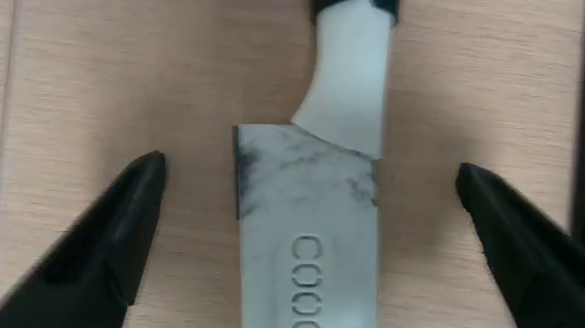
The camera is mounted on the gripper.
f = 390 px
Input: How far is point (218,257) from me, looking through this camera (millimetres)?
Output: Roughly 146 millimetres.
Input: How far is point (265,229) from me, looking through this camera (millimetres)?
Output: Roughly 126 millimetres.
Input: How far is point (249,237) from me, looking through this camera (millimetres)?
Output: Roughly 126 millimetres.
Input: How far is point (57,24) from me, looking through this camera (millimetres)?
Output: Roughly 140 millimetres.
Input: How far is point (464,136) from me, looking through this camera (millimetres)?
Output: Roughly 147 millimetres.
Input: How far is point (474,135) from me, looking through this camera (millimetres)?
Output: Roughly 148 millimetres.
